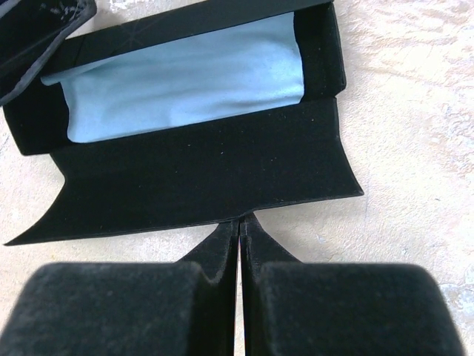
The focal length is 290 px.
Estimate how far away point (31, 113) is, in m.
0.158
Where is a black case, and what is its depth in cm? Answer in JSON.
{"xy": [215, 170], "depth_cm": 15.9}
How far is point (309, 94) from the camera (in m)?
0.151
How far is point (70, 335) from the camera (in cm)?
3.0
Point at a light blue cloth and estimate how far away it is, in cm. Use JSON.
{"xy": [244, 68], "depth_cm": 15.1}
